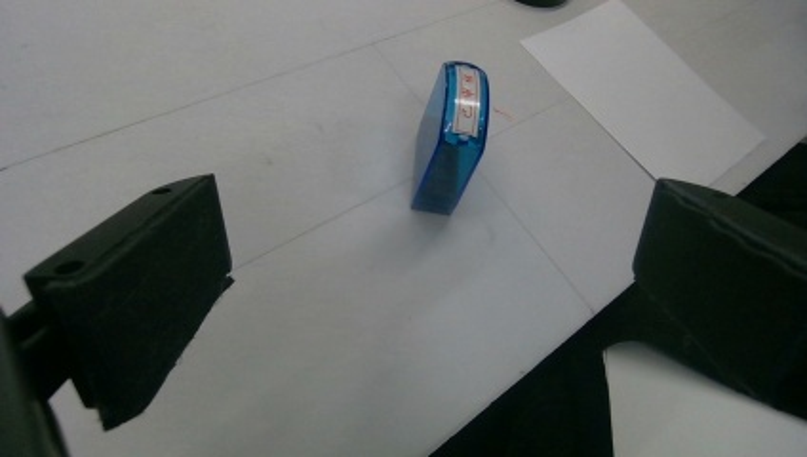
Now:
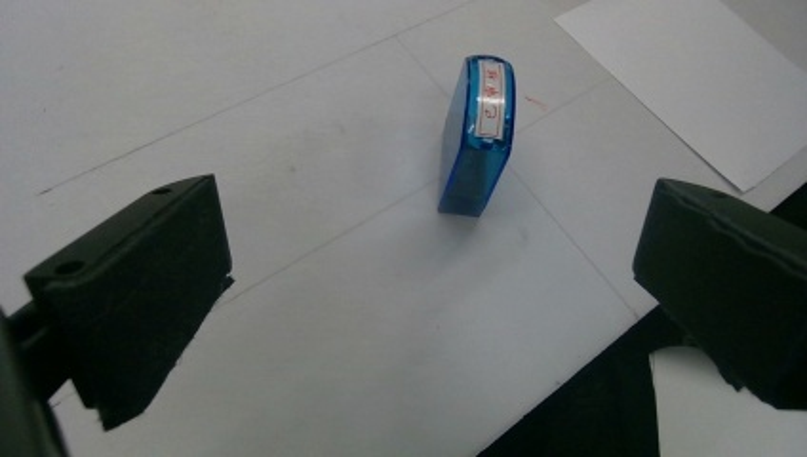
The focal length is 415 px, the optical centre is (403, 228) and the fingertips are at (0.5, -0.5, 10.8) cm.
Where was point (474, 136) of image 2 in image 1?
[452, 132]
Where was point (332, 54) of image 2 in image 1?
[311, 56]
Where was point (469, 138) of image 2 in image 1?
[446, 135]
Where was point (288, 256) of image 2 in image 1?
[263, 245]
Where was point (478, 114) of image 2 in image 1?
[455, 114]
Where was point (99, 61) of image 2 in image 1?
[69, 43]
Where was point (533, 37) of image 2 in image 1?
[501, 55]
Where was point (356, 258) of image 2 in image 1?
[331, 250]
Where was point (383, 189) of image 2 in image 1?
[358, 186]
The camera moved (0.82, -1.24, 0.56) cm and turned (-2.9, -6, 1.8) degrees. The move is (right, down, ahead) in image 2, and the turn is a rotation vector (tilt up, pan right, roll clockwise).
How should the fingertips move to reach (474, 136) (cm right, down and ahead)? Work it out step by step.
Same point in image 1: (452, 132)
Lens distortion: small
Corrected for the turn = (452, 132) rotated by (2.9, 6, -1.8) degrees = (494, 105)
Disparity in y = 105 − 136 = -31 px
Pixels from centre = 105 − 228 = -123 px
Depth = (focal length × move down − pixels from centre × move ahead) ÷ disparity = (415 × (-1.24) − (-123) × 0.56) ÷ (-31) = (-514.6 − (-68.88)) ÷ (-31) = -445.72 ÷ (-31) = 14.4 cm
Right of the camera = (x − centre x) × depth ÷ focal length = (474 − 403) × 14.4 ÷ 415 = 2.5 cm
Down from the camera = (y − centre y) × depth ÷ focal length = (136 − 228) × 14.4 ÷ 415 = -3.2 cm
Offset = (right, down, depth) − fingertips = (2.5, -3.2, 14.4) − (0.5, -0.5, 10.8) = (2.0, -2.7, 3.6) cm
Would closing now pinch that exact spot? no
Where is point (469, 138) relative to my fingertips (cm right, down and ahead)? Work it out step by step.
Same point in image 1: (446, 135)
Lens distortion: small
Corrected for the turn = (446, 135) rotated by (2.9, 6, -1.8) degrees = (488, 109)
Disparity in y = 109 − 138 = -29 px
Pixels from centre = 109 − 228 = -119 px
Depth = (focal length × move down − pixels from centre × move ahead) ÷ disparity = (415 × (-1.24) − (-119) × 0.56) ÷ (-29) = (-514.6 − (-66.64)) ÷ (-29) = -447.96 ÷ (-29) = 15.4 cm
Right of the camera = (x − centre x) × depth ÷ focal length = (469 − 403) × 15.4 ÷ 415 = 2.4 cm
Down from the camera = (y − centre y) × depth ÷ focal length = (138 − 228) × 15.4 ÷ 415 = -3.3 cm
Offset = (right, down, depth) − fingertips = (2.4, -3.3, 15.4) − (0.5, -0.5, 10.8) = (1.9, -2.8, 4.6) cm
Would closing now pinch that exact spot? no
